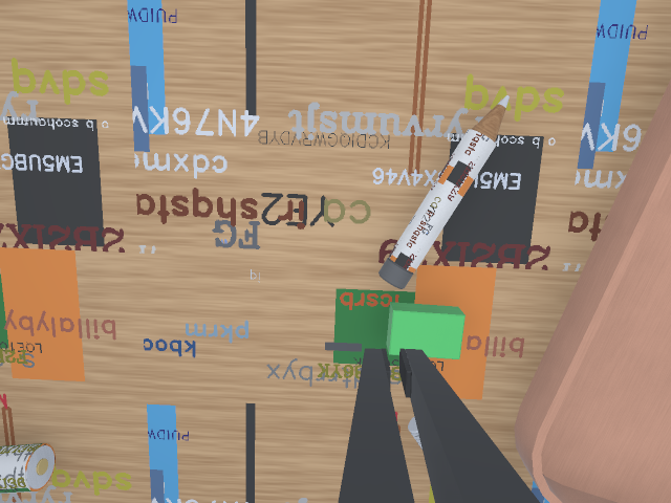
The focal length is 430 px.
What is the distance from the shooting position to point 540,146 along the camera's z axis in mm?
232

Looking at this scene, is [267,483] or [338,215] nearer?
[338,215]

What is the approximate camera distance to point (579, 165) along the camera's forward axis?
0.233 meters

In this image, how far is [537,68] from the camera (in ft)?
0.737

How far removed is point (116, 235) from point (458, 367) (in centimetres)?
21.2

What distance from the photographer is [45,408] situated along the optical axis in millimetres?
267

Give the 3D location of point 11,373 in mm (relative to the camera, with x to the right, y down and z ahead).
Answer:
(-197, 74, 264)

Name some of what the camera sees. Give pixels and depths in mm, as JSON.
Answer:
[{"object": "battery", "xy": [25, 467], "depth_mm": 249}, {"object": "marker", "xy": [442, 198], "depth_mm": 222}, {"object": "block", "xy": [426, 329], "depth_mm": 236}]

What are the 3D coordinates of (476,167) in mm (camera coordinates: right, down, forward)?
(71, -43, 220)

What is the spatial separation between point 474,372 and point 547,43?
183mm

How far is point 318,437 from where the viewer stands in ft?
0.877

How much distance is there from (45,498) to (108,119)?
243mm

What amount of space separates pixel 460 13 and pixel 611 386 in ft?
0.737

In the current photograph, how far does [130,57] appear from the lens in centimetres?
22.8

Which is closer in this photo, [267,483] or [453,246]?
[453,246]

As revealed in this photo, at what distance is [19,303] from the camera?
0.836ft

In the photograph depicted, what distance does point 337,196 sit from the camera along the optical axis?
23.9 centimetres
